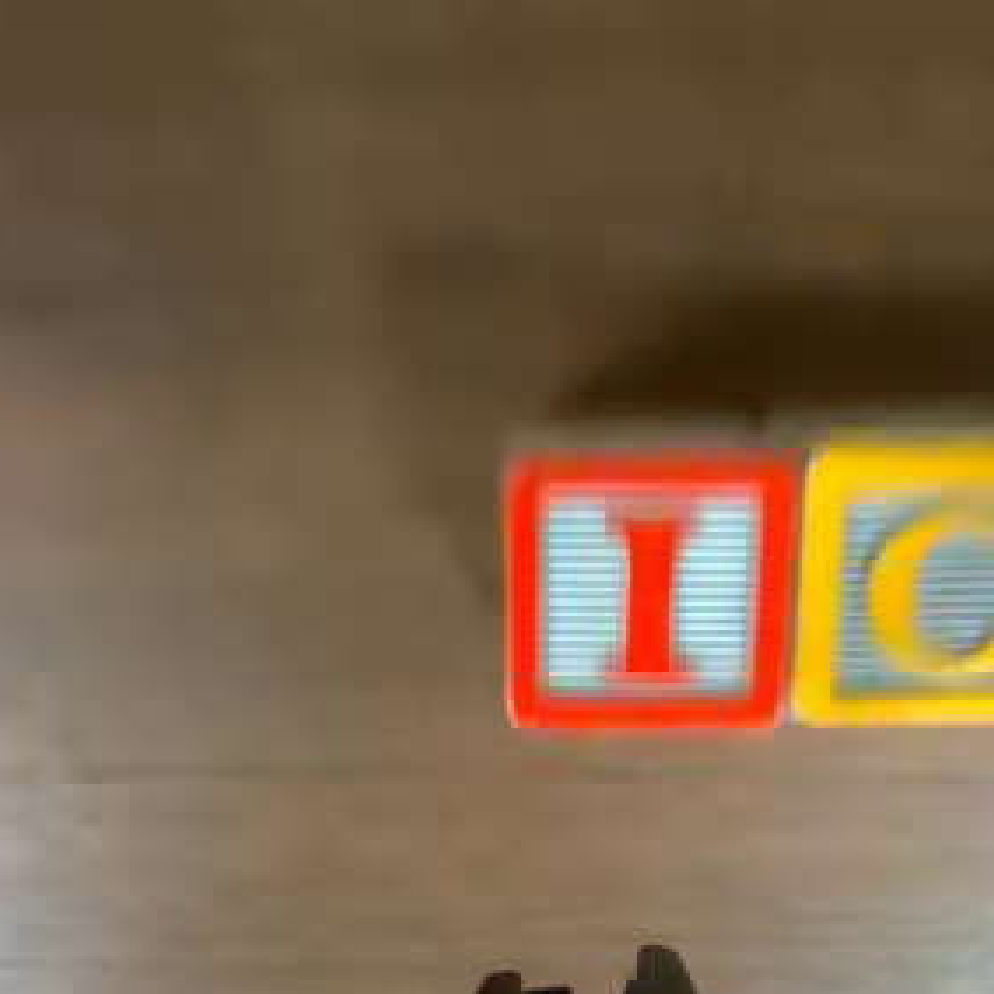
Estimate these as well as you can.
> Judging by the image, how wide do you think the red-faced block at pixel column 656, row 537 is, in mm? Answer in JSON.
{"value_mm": 27}
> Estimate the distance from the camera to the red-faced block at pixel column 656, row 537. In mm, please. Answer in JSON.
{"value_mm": 110}
